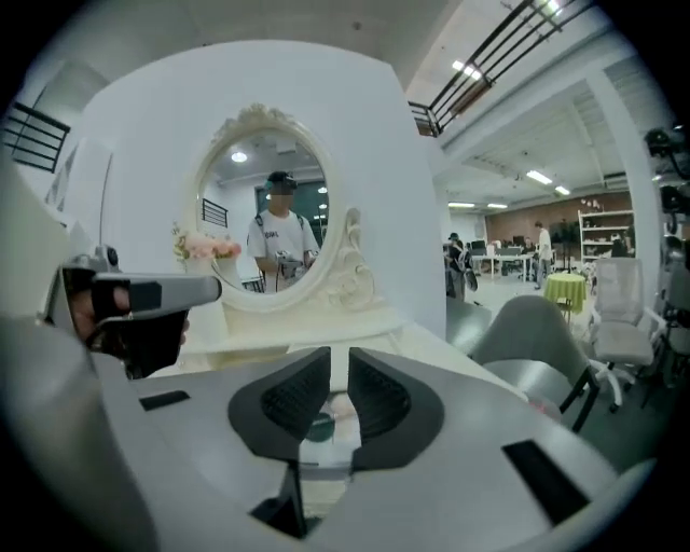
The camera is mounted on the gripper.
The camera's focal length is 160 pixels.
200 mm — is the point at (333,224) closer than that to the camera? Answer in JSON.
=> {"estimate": false}
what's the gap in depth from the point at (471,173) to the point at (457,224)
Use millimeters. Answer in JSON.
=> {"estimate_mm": 1459}
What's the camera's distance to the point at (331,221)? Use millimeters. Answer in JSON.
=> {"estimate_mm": 471}
